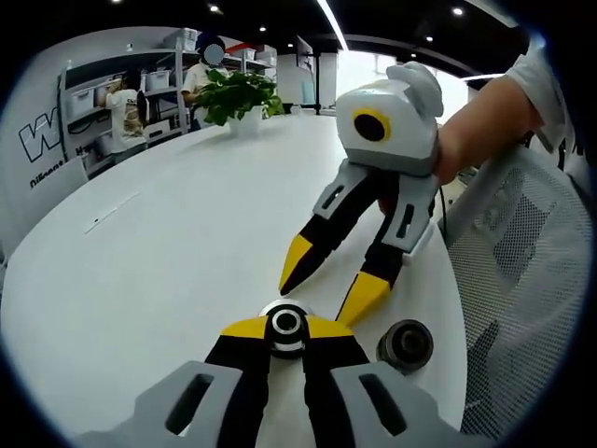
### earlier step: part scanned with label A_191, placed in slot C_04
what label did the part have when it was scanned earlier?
the part's label was A_191.

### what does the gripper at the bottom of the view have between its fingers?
a small round metal part

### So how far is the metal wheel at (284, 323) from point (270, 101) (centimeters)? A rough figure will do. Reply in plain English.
Around 77 cm.

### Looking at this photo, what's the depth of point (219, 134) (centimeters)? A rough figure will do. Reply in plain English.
Roughly 82 cm.

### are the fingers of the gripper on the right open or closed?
they're open, with a gap between the yellow tips.

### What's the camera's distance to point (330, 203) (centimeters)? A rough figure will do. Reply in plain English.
That's 17 cm.

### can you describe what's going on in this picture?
two grippers with yellow and black fingers are working over a white table, with a couple of small round metal parts near the front. a person's arm is holding the gripper on the right. in the background there's a leafy green plant, shelves with bins and a couple of people.

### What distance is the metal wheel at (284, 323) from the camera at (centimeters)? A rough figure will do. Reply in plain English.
The depth is 12 cm.

